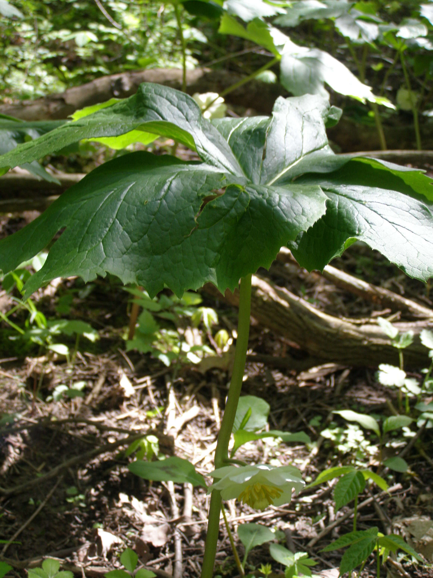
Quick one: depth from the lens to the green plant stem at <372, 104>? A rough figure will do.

It's about 108 centimetres away.

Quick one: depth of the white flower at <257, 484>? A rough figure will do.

It's about 38 centimetres away.

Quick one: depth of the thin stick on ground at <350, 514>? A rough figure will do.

It's about 51 centimetres away.

